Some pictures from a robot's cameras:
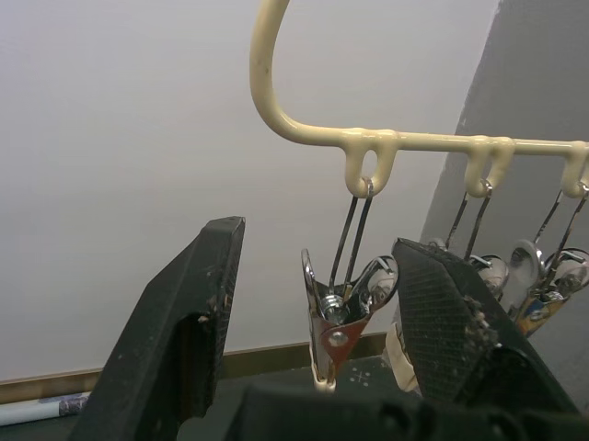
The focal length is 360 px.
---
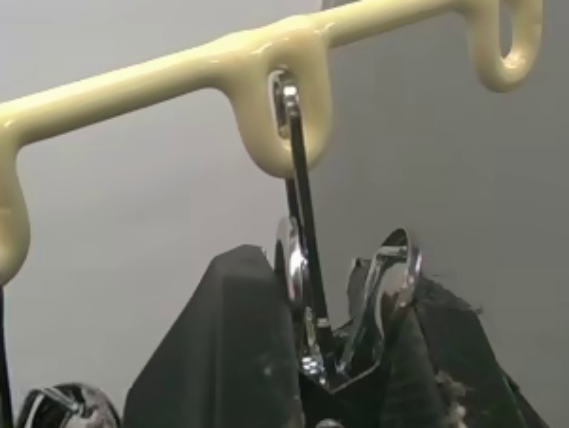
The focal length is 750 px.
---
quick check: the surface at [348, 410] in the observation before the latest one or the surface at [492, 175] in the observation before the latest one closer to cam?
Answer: surface at [348, 410] in the observation before the latest one
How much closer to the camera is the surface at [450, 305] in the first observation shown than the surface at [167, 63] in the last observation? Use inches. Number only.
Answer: 1.4
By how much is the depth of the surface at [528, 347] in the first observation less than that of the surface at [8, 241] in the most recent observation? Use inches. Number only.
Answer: 1.6
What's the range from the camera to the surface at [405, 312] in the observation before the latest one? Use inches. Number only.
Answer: 3.6
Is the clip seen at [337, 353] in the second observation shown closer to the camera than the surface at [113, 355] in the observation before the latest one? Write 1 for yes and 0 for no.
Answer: 0
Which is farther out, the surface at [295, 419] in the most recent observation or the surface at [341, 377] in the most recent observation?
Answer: surface at [341, 377] in the most recent observation
